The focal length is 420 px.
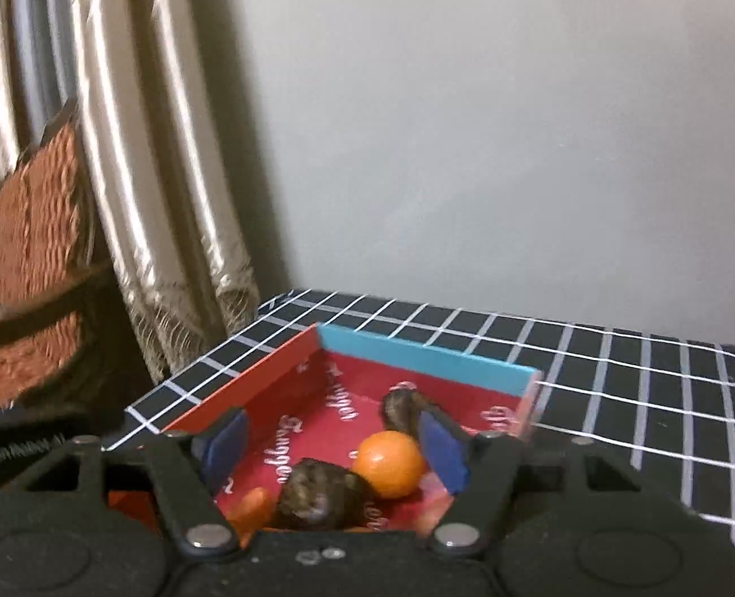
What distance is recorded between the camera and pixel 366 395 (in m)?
0.30

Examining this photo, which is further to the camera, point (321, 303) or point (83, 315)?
point (83, 315)

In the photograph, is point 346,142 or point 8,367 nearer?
point 346,142

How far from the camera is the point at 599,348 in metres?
0.32

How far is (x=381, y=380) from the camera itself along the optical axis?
0.947ft

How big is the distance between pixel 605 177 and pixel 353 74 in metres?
0.29

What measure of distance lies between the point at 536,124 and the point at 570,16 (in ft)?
0.37

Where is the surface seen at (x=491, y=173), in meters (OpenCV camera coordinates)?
(0.124, -0.123, 0.391)

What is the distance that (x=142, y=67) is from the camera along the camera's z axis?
437 mm

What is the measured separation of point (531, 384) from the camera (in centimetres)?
21.2

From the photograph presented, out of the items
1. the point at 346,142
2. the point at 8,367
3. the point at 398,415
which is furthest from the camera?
the point at 8,367

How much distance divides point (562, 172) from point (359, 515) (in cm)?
33.3

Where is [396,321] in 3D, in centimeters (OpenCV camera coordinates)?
(2.9, 2.3, 41.9)

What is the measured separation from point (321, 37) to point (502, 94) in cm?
22.1

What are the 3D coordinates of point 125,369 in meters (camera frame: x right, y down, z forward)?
(-0.424, 0.123, 0.644)

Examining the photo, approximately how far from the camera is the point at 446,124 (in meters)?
0.39

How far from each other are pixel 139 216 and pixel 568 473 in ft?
1.83

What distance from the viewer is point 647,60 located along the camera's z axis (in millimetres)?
258

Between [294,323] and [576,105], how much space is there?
359 mm

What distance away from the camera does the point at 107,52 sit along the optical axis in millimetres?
398

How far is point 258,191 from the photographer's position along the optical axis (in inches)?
22.61

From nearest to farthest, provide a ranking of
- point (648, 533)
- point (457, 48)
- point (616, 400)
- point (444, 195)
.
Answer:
point (648, 533)
point (616, 400)
point (457, 48)
point (444, 195)

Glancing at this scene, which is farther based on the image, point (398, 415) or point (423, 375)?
point (423, 375)
